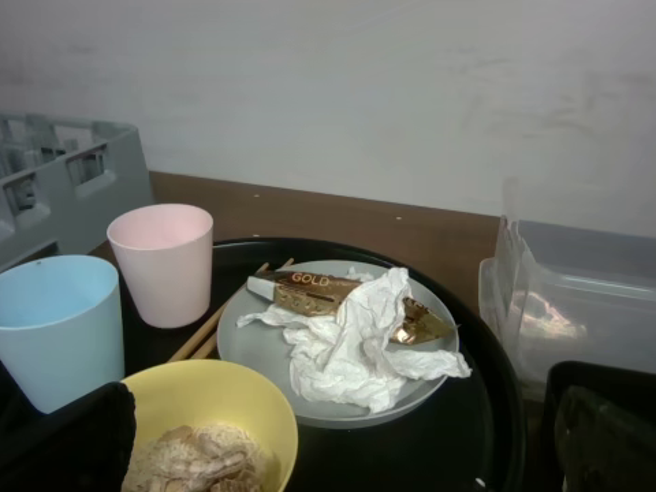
Give the pixel coordinates of a bowl. -> (238, 397)
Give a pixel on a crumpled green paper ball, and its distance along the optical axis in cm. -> no crumpled green paper ball in this image
